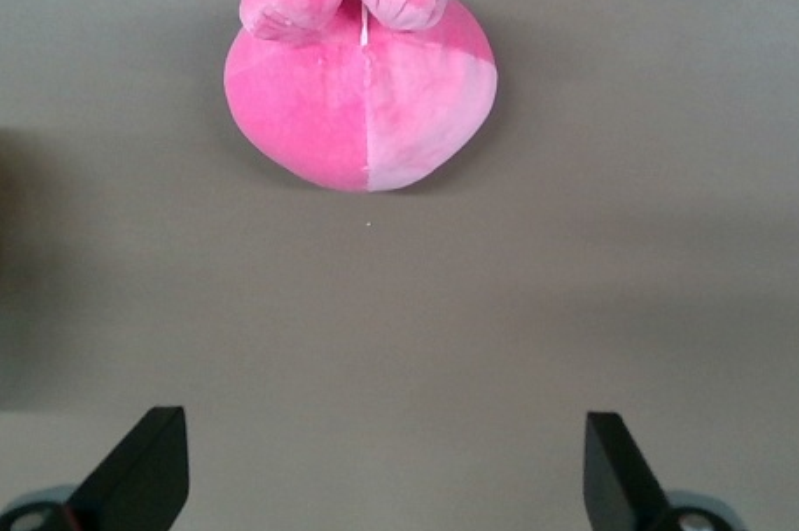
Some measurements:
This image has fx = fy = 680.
State the up/down offset of the toy near (361, 70) from the gripper's pointing line in the gripper's frame. Measure in cm.

Up 9.8 cm

Relative to my fingertips, how far to the side is the toy near (361, 70) in cm?

Left 3.2 cm

How far forward, along the gripper's axis, is the toy near (361, 70) from the tips of the jaws in cm?

25.1 cm

